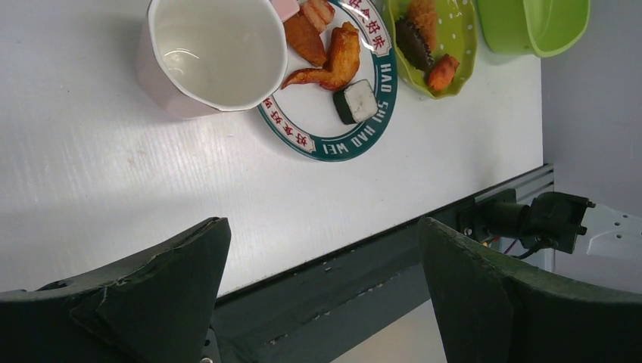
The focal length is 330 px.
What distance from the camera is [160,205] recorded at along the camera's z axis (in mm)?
280

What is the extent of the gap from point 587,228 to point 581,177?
1.136ft

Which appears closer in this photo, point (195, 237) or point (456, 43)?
point (195, 237)

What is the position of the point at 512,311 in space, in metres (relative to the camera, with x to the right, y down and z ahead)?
(0.042, 0.029, 0.073)

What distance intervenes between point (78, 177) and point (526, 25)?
583 mm

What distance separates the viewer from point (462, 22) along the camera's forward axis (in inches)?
19.46

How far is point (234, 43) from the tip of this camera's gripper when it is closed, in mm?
161

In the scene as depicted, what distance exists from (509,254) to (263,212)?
524 millimetres

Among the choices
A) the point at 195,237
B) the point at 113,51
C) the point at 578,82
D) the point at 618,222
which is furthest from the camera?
the point at 578,82

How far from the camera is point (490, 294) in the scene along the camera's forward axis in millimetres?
84

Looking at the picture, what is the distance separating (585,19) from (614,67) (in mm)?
123

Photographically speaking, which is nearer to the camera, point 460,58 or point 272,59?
point 272,59

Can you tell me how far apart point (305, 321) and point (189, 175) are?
0.21 metres

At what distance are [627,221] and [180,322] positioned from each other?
55.8cm

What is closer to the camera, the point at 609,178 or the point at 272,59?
the point at 272,59

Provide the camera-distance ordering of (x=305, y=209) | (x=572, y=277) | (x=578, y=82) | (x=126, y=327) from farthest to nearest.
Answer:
(x=572, y=277), (x=578, y=82), (x=305, y=209), (x=126, y=327)

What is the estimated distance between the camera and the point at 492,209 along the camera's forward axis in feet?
1.88

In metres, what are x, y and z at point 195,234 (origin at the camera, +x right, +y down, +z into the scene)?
(-0.047, 0.018, 0.118)

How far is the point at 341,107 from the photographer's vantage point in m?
0.36

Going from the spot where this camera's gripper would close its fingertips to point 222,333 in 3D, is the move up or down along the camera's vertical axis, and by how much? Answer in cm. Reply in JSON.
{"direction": "down", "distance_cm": 12.7}

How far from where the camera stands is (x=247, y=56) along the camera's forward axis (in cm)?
23.0

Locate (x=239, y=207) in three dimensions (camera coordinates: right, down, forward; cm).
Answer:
(-8.4, 2.2, 32.2)

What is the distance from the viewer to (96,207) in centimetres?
25.3

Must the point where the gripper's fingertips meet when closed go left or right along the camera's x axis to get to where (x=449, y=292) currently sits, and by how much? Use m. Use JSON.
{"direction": "right", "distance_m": 0.044}

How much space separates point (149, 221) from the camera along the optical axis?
0.28 meters

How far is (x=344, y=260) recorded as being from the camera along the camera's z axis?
0.41 meters

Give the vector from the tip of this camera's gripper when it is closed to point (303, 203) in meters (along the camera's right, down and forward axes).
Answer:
(-0.022, 0.002, 0.216)
